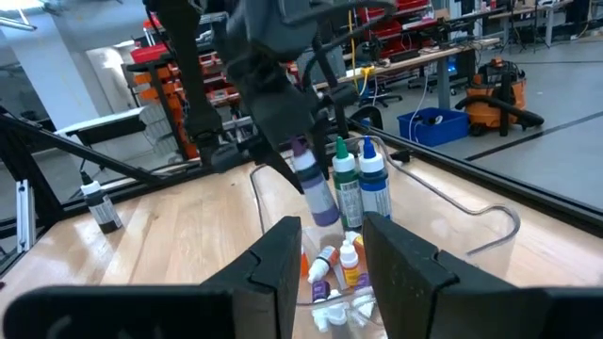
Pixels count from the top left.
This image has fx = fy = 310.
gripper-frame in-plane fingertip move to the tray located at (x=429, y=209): right 15.0 cm, down 12.8 cm
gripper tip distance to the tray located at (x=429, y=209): 32.0 cm
